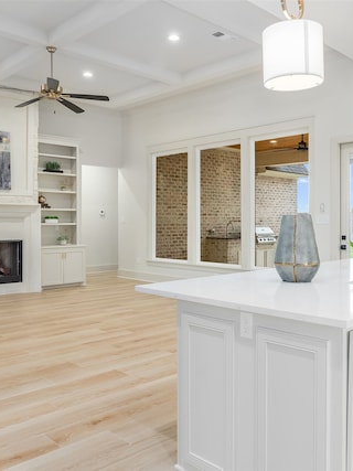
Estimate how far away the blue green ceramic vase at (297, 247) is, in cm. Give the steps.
Edges: (297, 213), (297, 282)
Real span: about 34.6 cm
Span in the image = 282 - 213 = 69 px
Focal length: about 460 px
Depth = focal length * real span / span in the image = 460 * 34.6 / 69 = 230.7 cm
